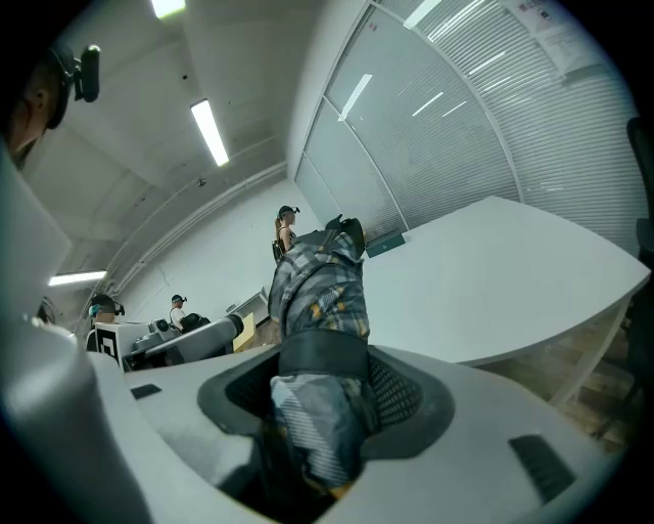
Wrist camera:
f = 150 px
- Estimate depth: the point at x=222, y=174. Answer in a sentence.
- The camera sees the point at x=222, y=174 at a depth of 2.57 m.
- Estimate depth: the point at x=298, y=132. Answer in a sentence.
- The camera sees the point at x=298, y=132 at a depth of 1.89 m.
- Estimate depth: the point at x=449, y=204. Answer in a sentence.
- The camera sees the point at x=449, y=204 at a depth of 1.02 m.
- Estimate depth: the point at x=191, y=291. Answer in a sentence.
- The camera sees the point at x=191, y=291 at a depth of 2.65 m.
- Estimate depth: the point at x=420, y=172. Answer in a sentence.
- The camera sees the point at x=420, y=172 at a depth of 1.06 m.
- Estimate depth: the point at x=314, y=192. Answer in a sentence.
- The camera sees the point at x=314, y=192 at a depth of 2.76 m.
- At what distance from the camera does the point at x=310, y=131 appear? Answer in a sentence.
- The distance between the lens and the point at x=310, y=131 is 1.73 m.
